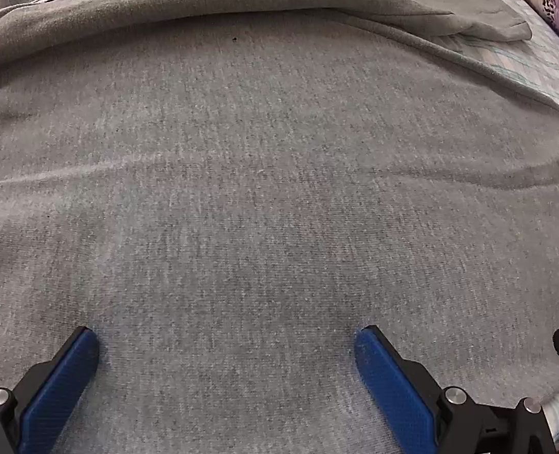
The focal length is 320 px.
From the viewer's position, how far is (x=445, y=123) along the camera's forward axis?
17.6 centimetres

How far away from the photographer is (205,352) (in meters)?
0.095

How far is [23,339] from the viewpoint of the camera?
0.083 meters

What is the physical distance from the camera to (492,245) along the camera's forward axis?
0.453ft

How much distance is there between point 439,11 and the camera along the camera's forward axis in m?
0.205

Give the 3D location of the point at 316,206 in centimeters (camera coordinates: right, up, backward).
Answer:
(1.5, 0.8, -13.1)

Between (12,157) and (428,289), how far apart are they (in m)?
0.212

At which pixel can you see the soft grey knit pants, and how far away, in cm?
(228, 192), 12.8 cm

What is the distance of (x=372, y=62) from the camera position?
0.186 m

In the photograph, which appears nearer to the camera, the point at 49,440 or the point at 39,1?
the point at 49,440

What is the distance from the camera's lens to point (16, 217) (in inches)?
4.09

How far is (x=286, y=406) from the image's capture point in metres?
0.092

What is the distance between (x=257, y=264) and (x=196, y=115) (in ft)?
0.267

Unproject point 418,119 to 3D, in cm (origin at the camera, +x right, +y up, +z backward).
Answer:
(8.6, 6.4, -17.2)

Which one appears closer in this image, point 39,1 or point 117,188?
point 117,188

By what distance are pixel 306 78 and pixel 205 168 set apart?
85 millimetres

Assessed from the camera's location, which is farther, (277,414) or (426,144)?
(426,144)

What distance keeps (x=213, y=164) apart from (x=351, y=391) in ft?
0.348
